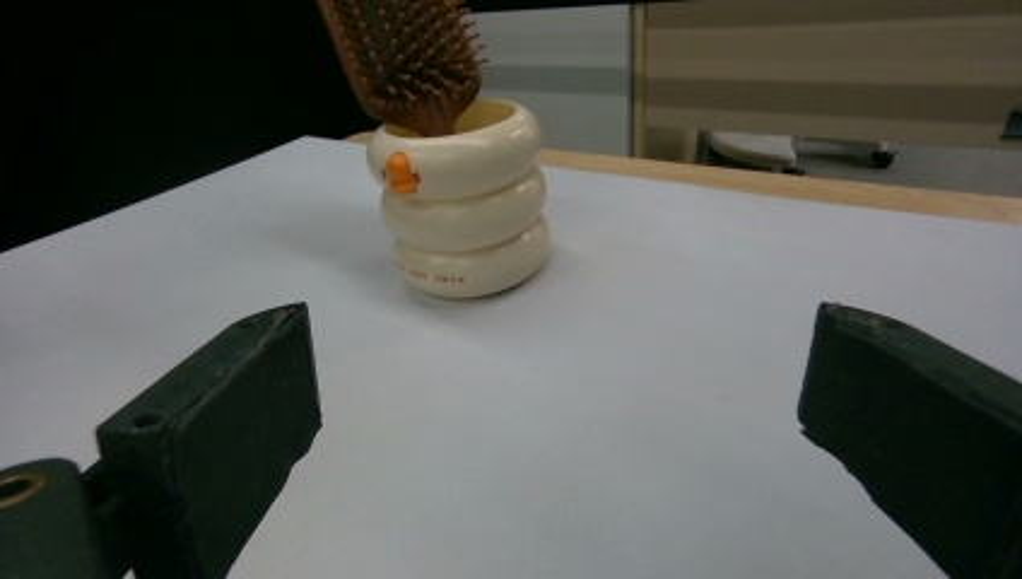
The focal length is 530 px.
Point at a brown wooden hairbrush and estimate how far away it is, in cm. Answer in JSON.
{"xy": [401, 59], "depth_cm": 29.0}
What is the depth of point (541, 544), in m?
0.185
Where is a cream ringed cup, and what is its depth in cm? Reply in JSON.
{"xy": [461, 215], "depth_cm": 28.7}
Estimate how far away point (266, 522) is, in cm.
20.3
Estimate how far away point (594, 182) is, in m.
0.453
